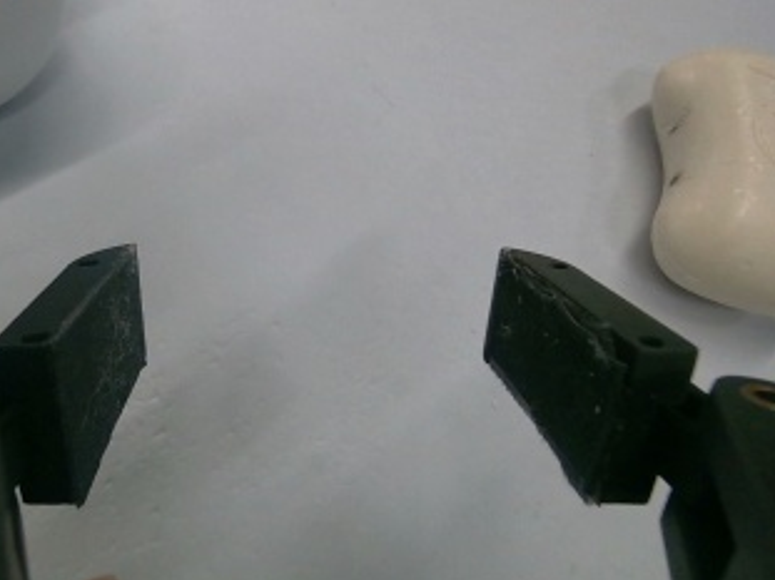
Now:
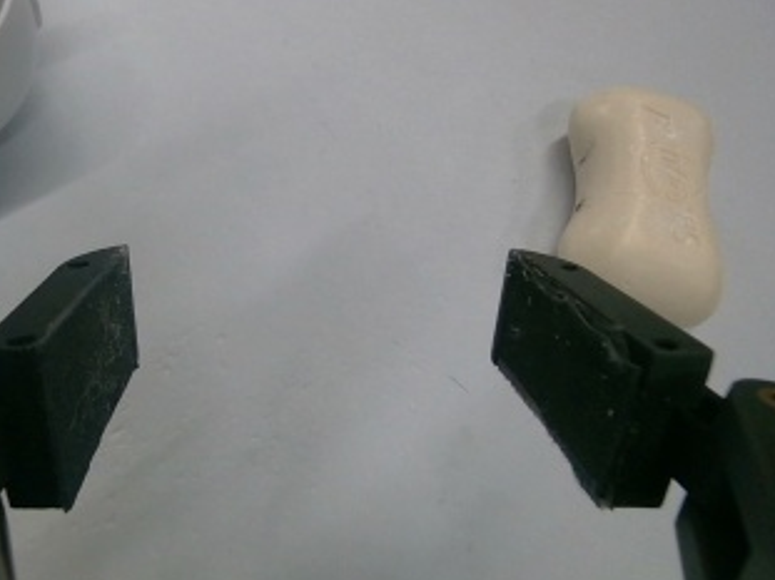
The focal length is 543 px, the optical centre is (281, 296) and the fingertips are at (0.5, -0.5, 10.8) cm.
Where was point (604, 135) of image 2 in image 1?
[702, 99]
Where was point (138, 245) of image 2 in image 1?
[160, 233]
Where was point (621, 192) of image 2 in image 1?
[731, 161]
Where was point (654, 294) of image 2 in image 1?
out of view
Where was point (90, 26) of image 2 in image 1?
out of view
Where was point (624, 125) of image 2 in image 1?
[727, 87]
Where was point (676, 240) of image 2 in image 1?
out of view
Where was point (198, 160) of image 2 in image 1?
[239, 130]
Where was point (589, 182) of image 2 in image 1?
[685, 153]
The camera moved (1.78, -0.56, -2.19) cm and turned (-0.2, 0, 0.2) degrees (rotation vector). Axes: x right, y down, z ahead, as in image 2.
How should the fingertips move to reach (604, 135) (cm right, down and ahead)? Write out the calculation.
Match in image 1: (702, 99)
Lens distortion: small
With the camera's turn undone = (702, 99) rotated by (0.2, 0, -0.2) degrees = (702, 95)
Shift in x = 702 - 604 = 98 px
Pixels from centre = 702 - 281 = 421 px
Depth = (focal length * move right - pixels from centre * move ahead) / shift = (543 * 1.78 - 421 * (-2.19)) / 98 = (966.54 - (-921.99)) / 98 = 1888.53 / 98 = 19.3 cm
Right of the camera = (x - centre x) * depth / focal length = (604 - 281) * 19.3 / 543 = 11.5 cm
Down from the camera = (y - centre y) * depth / focal length = (135 - 296) * 19.3 / 543 = -5.7 cm
From the fingertips = (right, down, depth) - fingertips = (11.5, -5.7, 19.3) - (0.5, -0.5, 10.8) = (11.0, -5.2, 8.5) cm
Between the fingers? no
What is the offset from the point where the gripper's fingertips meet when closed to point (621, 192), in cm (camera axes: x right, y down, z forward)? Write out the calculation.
Match in image 1: (731, 161)
Lens distortion: small
With the camera's turn undone = (731, 161) rotated by (0.2, 0, -0.2) degrees = (731, 157)
Shift in x = 731 - 621 = 110 px
Pixels from centre = 731 - 281 = 450 px
Depth = (focal length * move right - pixels from centre * move ahead) / shift = (543 * 1.78 - 450 * (-2.19)) / 110 = (966.54 - (-985.5)) / 110 = 1952.04 / 110 = 17.7 cm
Right of the camera = (x - centre x) * depth / focal length = (621 - 281) * 17.7 / 543 = 11.1 cm
Down from the camera = (y - centre y) * depth / focal length = (192 - 296) * 17.7 / 543 = -3.4 cm
From the fingertips = (right, down, depth) - fingertips = (11.1, -3.4, 17.7) - (0.5, -0.5, 10.8) = (10.6, -2.9, 6.9) cm
Between the fingers? no
